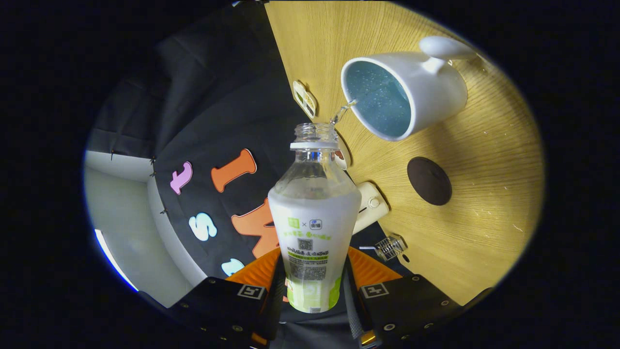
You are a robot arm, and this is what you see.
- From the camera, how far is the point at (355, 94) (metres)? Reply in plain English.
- The point at (355, 94) lies at roughly 0.100 m from the camera.
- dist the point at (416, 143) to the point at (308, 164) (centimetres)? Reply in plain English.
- Measured point to point, the point at (416, 143) and the point at (308, 164) are 21.4 cm apart.
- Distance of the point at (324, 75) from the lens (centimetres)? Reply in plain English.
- In camera coordinates, the point at (324, 75) has a depth of 31.9 cm.
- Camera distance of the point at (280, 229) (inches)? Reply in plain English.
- In this image, the depth of the point at (280, 229) is roughly 3.6 in.
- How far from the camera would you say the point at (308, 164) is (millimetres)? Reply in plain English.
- Looking through the camera, the point at (308, 164) is about 95 mm away.
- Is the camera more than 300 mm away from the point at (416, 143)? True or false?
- False.
